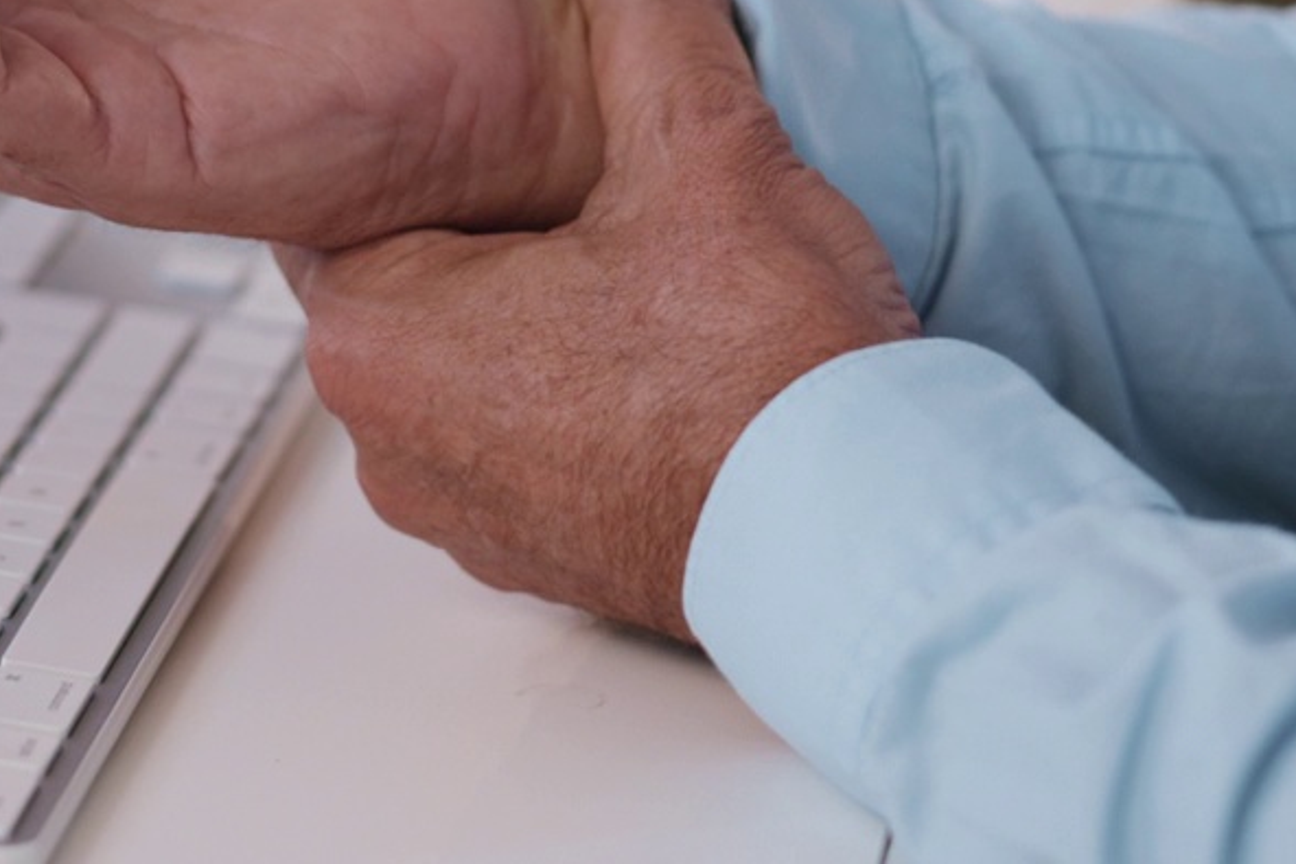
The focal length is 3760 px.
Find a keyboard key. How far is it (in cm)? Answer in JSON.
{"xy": [108, 574], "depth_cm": 64.3}
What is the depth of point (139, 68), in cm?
67.3
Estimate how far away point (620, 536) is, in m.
0.63
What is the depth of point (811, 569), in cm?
60.7
